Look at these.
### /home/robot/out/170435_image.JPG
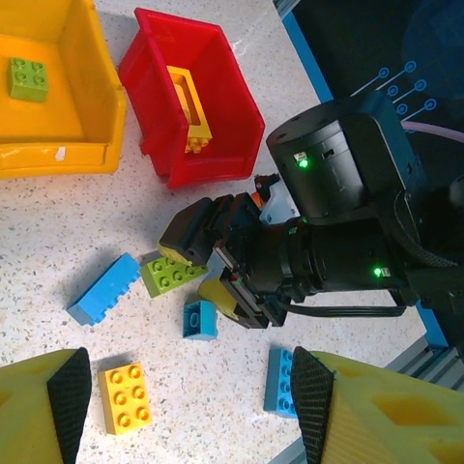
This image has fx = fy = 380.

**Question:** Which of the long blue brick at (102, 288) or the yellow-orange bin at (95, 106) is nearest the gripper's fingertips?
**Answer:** The long blue brick.

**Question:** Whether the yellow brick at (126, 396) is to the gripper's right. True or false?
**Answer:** False.

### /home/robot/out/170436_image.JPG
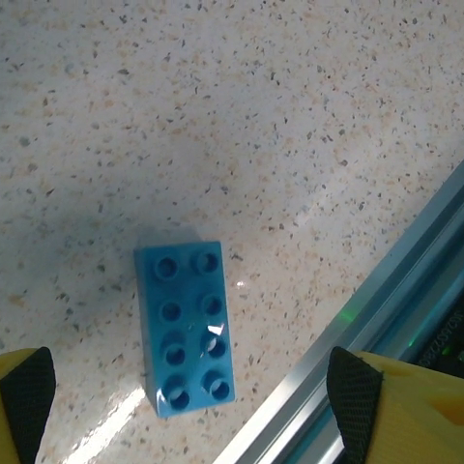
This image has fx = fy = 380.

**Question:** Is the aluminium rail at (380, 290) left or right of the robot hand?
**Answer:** Right.

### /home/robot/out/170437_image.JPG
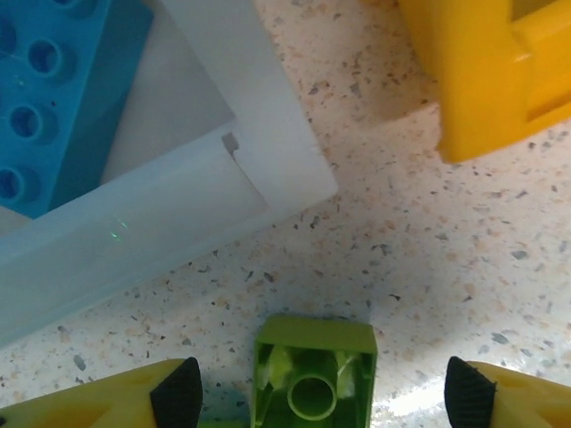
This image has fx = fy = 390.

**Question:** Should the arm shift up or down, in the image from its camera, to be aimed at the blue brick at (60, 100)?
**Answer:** Up.

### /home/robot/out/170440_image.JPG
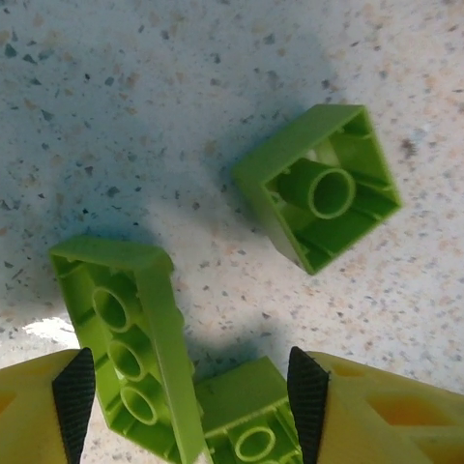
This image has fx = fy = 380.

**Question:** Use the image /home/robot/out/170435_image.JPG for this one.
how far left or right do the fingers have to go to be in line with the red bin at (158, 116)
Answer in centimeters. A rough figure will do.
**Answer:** 4 centimeters left.

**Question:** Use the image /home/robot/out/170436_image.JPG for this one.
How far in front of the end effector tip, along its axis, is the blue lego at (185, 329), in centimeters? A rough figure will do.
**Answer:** About 4 centimeters.

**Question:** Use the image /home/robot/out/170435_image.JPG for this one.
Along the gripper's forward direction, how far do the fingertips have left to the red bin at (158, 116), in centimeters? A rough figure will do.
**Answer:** About 33 centimeters.

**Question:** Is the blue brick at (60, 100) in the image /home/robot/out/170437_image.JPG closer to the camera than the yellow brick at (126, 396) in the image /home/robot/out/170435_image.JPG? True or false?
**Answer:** True.

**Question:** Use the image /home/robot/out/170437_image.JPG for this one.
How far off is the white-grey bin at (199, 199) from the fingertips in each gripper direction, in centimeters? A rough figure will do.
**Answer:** 3 centimeters left, 4 centimeters up and 1 centimeter forward.

